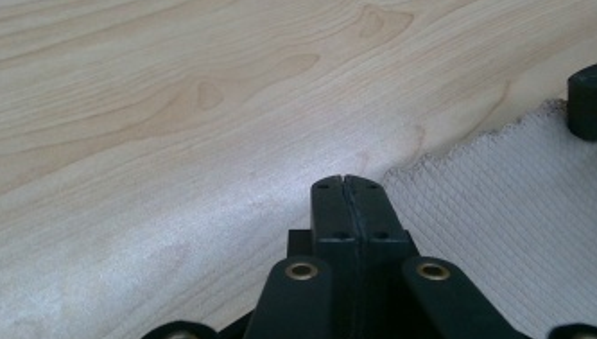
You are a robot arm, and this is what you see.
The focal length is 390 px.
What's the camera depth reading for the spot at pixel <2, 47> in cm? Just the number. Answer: 17.1
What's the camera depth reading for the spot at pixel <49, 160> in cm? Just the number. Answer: 14.9
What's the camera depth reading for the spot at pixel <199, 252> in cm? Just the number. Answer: 14.1
